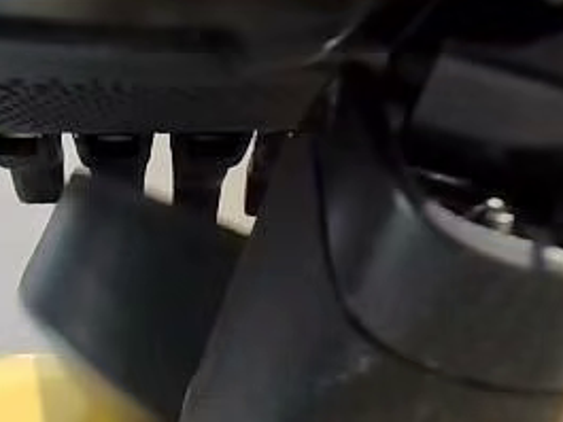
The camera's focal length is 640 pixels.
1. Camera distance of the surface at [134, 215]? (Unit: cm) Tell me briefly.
About 10.4 centimeters from the camera.
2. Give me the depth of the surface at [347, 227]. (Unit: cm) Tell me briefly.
I'd say 6.6 centimeters.
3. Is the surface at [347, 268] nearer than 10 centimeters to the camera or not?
yep
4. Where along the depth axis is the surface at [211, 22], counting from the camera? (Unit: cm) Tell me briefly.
Roughly 6.0 centimeters.
